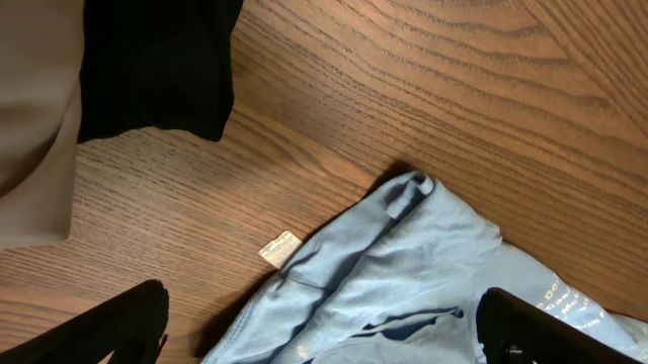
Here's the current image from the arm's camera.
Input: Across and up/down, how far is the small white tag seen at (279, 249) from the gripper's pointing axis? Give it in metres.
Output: 0.030 to the left, 0.065 down
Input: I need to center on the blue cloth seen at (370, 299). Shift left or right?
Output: right
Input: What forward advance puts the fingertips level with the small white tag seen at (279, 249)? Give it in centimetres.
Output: 10.7
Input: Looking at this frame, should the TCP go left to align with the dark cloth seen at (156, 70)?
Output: yes
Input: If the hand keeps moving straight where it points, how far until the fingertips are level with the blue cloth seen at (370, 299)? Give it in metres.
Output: 0.092
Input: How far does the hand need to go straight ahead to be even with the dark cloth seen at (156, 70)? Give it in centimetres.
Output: 3.8
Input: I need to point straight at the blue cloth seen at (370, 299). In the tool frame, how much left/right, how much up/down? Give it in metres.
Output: 0.030 to the right, 0.094 down
